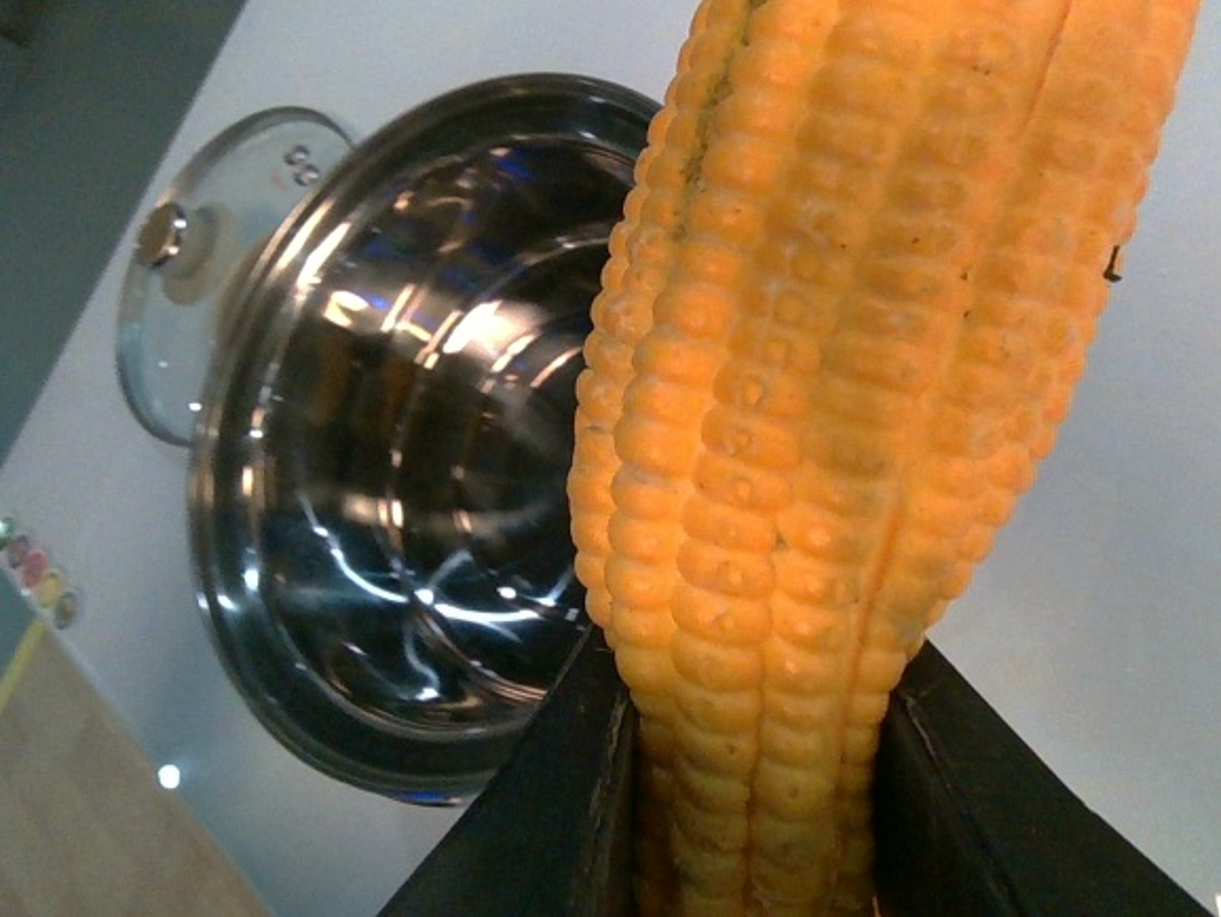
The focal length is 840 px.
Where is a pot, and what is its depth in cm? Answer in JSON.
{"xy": [404, 474], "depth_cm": 38.5}
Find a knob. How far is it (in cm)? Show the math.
Position in the image: (161, 233)
Endpoints: (152, 268), (171, 203)
Apparent size = sqrt((171 - 152)^2 + (268 - 203)^2) = 68 px
Actual size ≈ 4.3 cm
Depth = focal length * actual size / apparent size = 840 * 4.3 / 68 = 53.1 cm
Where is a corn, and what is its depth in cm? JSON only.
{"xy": [843, 366], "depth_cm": 6.9}
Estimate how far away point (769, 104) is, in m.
0.071
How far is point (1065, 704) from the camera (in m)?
0.294
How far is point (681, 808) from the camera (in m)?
0.076
